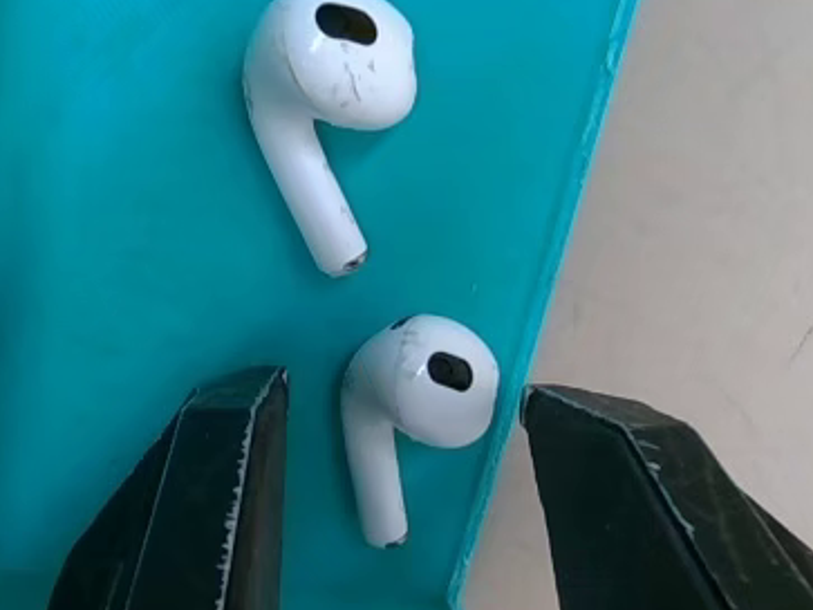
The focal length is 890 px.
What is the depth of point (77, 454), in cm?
10.7
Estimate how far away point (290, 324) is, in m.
0.100
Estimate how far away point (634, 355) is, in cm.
10.8
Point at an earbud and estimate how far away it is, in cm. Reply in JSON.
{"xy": [419, 380], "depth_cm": 9.1}
